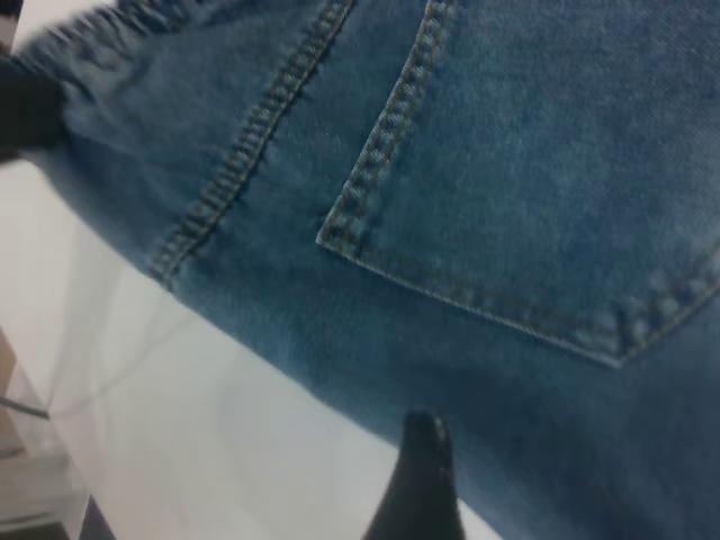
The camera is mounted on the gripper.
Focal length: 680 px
Query: How far away does point (88, 420) sit from the point where this was shot?
Result: Approximately 44.9 cm.
Query: How far into the scene is point (79, 239), counting from the camera?
Result: 48.1 cm, roughly.
Query: How much larger is the depth of point (63, 221) than that of point (132, 414)?
Result: About 8.3 cm further away.
Query: Quick one: point (154, 484) nearer the lens than point (92, 360)? (yes/no)
Result: yes
Query: I want to know how far point (102, 348) is from the camera.
Result: The depth is 44.7 cm.
